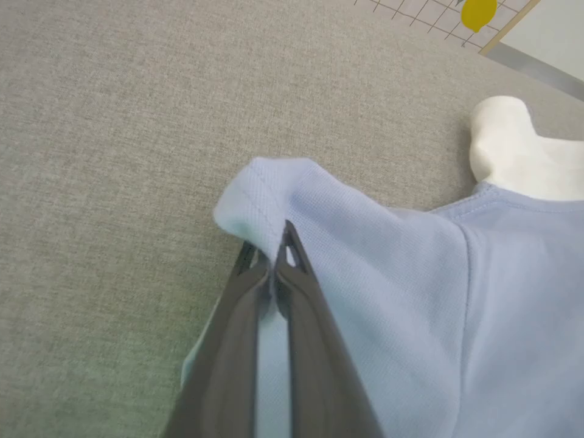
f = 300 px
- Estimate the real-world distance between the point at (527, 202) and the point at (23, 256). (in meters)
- roughly 0.272 m
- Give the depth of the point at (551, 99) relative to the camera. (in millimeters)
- Approximately 278 mm.
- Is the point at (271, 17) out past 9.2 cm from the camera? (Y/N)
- Y
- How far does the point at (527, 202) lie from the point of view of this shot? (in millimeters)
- Close to 197 mm.
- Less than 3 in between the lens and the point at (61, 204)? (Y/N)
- N
